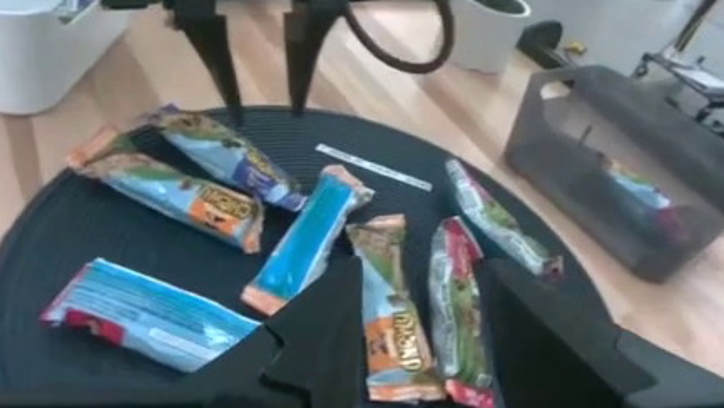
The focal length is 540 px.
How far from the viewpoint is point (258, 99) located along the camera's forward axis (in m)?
0.47

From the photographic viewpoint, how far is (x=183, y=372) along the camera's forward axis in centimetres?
27.2

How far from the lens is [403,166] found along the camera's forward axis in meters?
0.45

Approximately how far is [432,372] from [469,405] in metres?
0.03

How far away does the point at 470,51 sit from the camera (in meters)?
0.63

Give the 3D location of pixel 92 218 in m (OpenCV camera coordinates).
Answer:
(-0.161, 0.008, 0.330)

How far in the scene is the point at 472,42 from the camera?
0.62 meters

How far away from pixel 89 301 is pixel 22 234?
3.11 inches

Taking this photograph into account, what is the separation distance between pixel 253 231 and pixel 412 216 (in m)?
0.13

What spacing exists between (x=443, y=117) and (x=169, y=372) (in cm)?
35.8

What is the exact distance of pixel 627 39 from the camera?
353.1cm

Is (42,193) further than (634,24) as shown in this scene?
No

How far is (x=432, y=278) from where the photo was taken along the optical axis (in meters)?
0.34

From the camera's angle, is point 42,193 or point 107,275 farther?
point 42,193

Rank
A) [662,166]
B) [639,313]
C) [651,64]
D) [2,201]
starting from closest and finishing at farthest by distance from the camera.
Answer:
[2,201], [639,313], [662,166], [651,64]

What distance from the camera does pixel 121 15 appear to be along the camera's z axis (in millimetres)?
475

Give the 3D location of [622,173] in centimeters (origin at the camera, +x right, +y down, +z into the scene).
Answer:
(23.4, -2.8, 47.9)

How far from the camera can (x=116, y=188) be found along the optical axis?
13.61 inches

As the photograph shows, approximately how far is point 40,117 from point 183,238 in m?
0.15

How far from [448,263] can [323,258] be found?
7.9 centimetres

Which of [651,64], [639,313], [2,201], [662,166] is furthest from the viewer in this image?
[651,64]

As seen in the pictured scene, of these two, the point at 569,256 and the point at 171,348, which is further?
the point at 569,256

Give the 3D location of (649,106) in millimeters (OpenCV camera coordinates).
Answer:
(275, -93, 509)
